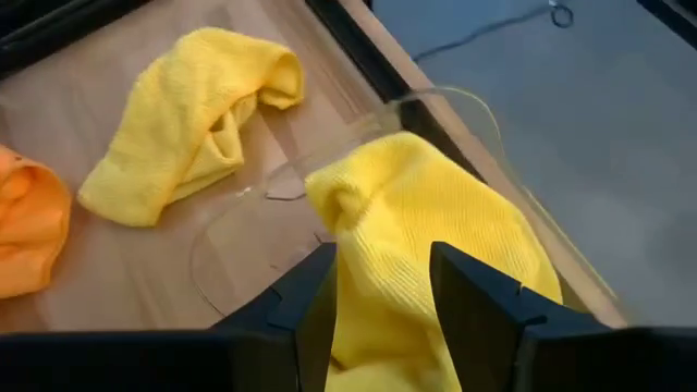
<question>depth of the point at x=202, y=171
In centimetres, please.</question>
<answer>26.8 cm.</answer>
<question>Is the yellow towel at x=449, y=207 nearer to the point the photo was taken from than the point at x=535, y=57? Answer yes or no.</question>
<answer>Yes.</answer>
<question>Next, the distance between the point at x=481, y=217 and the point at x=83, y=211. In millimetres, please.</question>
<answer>309 mm.</answer>
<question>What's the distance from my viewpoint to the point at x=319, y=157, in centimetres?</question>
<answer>28.3 cm.</answer>
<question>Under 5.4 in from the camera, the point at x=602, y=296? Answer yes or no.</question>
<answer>No.</answer>
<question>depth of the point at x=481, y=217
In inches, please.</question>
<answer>7.2 in.</answer>
